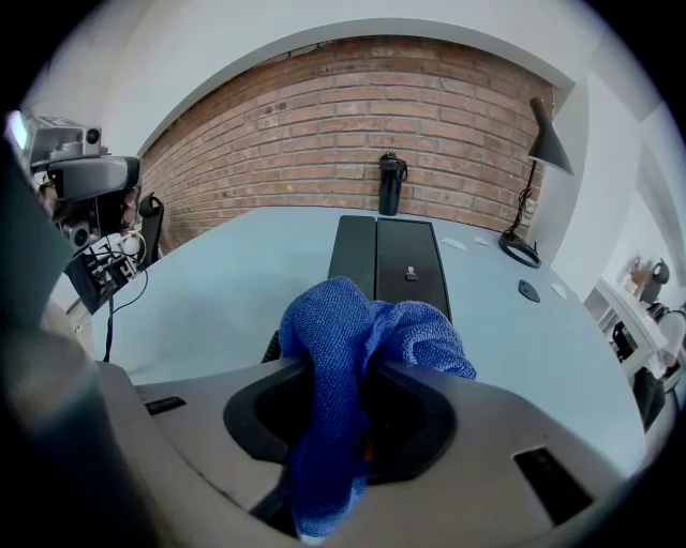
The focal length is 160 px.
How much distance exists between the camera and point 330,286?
108mm

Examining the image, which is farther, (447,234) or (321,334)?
(447,234)

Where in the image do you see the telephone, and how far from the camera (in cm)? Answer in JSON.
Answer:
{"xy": [390, 253], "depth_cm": 16.8}

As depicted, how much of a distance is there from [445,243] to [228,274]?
51.0 centimetres

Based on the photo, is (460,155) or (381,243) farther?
(460,155)

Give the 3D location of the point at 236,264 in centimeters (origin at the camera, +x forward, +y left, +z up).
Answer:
(30.8, 22.5, 1.7)

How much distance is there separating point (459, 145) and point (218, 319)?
0.80m

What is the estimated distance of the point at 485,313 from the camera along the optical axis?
0.19m

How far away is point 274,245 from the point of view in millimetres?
374

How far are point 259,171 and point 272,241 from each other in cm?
52.7

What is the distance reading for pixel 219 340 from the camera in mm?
168

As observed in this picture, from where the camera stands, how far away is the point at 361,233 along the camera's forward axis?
0.600 feet

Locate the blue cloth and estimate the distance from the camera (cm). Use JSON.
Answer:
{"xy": [343, 341], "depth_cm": 9.1}

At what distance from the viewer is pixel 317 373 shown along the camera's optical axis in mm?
86

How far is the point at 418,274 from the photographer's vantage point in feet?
0.50

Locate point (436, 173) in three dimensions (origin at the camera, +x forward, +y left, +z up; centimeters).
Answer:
(48.2, -33.9, 35.6)

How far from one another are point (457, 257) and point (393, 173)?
1.092 ft

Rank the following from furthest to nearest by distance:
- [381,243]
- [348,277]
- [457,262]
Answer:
[457,262] > [381,243] > [348,277]

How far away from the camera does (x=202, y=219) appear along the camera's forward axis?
94.4 cm
